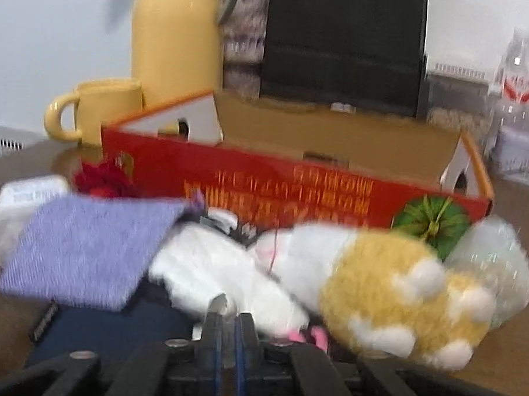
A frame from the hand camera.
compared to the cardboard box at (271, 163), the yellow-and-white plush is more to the right in this shot.
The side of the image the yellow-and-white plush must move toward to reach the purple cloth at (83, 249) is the left.
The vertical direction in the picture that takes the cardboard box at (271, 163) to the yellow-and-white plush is down.
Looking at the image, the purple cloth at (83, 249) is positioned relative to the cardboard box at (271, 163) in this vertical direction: down.
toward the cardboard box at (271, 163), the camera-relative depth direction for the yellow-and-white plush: farther
